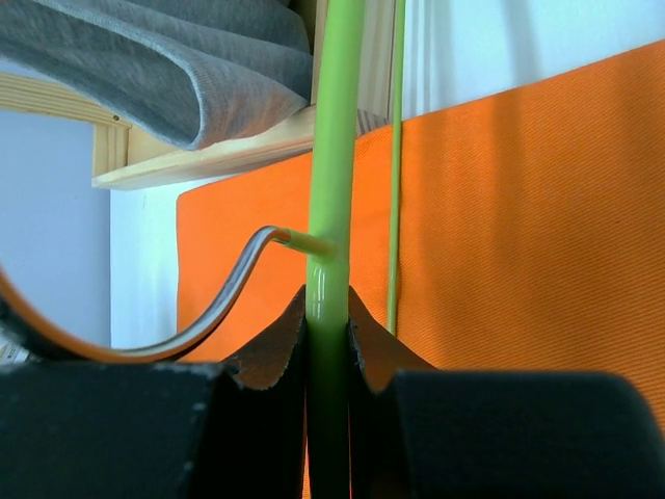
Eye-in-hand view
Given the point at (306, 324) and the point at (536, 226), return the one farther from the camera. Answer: The point at (536, 226).
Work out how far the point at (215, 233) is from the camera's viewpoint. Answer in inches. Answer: About 14.0 inches.
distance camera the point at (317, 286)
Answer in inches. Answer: About 4.5 inches.
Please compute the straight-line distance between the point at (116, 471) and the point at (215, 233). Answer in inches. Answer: About 13.4 inches.
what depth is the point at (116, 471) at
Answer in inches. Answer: About 1.1 inches.
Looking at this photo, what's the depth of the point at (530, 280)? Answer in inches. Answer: About 6.1 inches.
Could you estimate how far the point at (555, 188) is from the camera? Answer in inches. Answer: About 5.8 inches.
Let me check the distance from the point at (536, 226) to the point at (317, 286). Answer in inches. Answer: About 3.6 inches.
